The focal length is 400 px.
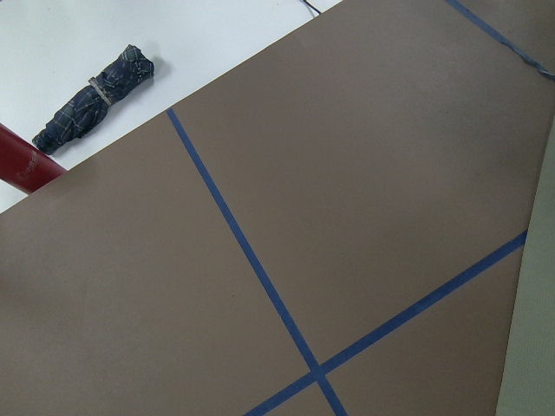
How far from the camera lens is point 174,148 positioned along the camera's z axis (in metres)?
0.542

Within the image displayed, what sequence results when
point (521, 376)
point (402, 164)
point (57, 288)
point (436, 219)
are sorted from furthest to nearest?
1. point (57, 288)
2. point (402, 164)
3. point (436, 219)
4. point (521, 376)

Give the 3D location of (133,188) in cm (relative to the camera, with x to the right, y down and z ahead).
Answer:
(-18.9, -2.9, 53.0)

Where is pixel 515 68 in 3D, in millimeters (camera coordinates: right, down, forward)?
(284, -170, 481)

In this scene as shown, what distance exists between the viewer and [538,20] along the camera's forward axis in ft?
1.638

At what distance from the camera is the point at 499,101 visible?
0.468 m

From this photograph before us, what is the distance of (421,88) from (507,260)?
22.8cm

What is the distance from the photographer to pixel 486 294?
392 millimetres

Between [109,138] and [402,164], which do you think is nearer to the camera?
[402,164]

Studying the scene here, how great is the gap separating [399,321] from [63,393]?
370 mm

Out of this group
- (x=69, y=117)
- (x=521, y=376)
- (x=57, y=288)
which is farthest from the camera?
(x=69, y=117)

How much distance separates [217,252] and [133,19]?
1.911ft

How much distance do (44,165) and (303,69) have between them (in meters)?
0.399

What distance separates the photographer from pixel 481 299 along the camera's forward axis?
1.285 feet

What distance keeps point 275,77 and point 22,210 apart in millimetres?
394

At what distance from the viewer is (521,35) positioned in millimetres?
497

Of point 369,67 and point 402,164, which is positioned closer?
point 402,164

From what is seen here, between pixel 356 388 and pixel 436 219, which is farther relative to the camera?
pixel 436 219

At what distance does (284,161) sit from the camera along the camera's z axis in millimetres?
498

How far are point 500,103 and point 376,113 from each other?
0.460 feet

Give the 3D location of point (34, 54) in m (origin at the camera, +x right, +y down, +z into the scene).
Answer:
(-0.500, -0.321, 0.823)

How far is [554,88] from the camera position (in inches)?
18.12

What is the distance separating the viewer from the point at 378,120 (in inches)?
19.39
